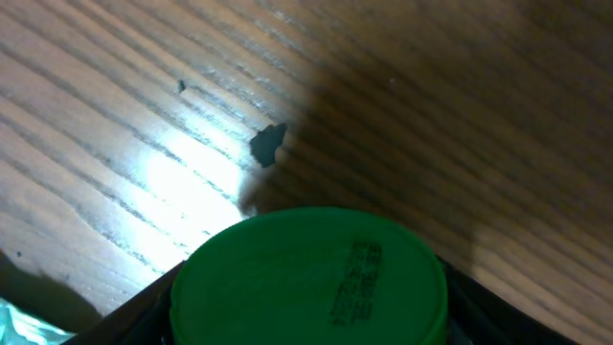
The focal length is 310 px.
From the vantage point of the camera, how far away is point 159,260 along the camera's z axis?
126mm

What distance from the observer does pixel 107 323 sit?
0.06 meters

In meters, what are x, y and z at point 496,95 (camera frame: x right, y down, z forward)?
(0.058, -0.023, 0.092)

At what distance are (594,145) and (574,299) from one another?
0.06 metres

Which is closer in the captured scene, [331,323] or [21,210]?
[331,323]

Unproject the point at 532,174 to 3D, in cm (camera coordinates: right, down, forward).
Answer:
(7.4, 0.1, 10.0)

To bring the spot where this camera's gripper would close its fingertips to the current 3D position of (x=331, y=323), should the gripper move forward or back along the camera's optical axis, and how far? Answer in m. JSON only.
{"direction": "back", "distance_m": 0.030}

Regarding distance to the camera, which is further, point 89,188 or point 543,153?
point 89,188

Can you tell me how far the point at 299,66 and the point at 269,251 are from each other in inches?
2.17

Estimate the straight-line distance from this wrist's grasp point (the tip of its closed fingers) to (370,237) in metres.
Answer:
0.03

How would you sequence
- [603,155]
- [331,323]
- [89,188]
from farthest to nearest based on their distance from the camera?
[89,188] > [603,155] > [331,323]

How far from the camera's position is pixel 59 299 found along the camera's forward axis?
13.9 centimetres

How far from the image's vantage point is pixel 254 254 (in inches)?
3.20

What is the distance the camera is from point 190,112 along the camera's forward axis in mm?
103

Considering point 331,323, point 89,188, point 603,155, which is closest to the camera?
point 331,323

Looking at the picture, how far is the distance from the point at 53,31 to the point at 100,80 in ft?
0.06

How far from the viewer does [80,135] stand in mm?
110

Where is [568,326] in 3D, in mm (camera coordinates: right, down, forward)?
(101, 59, 118)

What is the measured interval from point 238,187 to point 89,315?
10.0 cm

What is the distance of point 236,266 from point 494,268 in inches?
3.71

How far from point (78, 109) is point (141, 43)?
34mm

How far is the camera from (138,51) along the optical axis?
0.10m

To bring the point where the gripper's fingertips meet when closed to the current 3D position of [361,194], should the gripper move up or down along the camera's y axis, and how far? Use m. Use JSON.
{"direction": "up", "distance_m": 0.027}

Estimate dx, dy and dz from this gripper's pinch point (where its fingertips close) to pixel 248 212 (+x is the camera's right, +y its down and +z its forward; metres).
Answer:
(-0.020, -0.020, 0.020)

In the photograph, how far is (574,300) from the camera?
0.374ft

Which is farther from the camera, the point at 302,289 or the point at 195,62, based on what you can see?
the point at 195,62

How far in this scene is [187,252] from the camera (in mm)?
123
